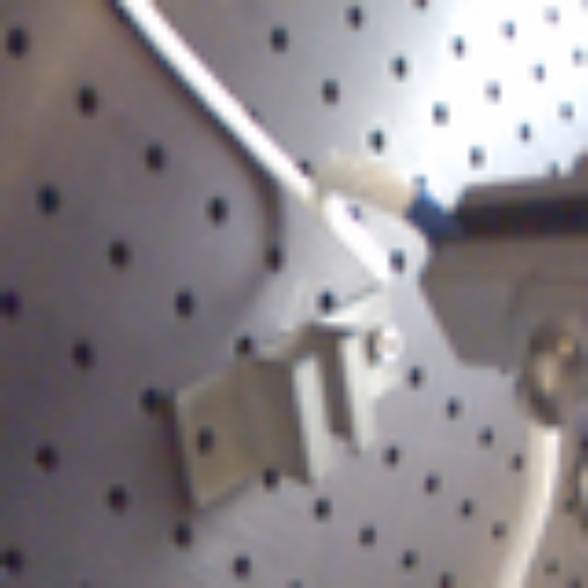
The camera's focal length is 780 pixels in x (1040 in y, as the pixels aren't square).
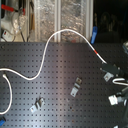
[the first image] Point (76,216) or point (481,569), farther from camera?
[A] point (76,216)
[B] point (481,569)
[B]
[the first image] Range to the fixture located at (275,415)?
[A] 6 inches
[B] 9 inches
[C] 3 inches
[B]
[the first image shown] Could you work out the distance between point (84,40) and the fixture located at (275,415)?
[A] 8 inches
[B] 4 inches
[B]
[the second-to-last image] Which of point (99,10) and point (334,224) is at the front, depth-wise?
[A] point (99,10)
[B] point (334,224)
[A]
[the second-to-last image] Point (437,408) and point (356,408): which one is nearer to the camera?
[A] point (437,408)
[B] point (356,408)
[B]
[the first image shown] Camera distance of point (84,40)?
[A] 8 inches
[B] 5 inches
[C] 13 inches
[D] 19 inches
[A]
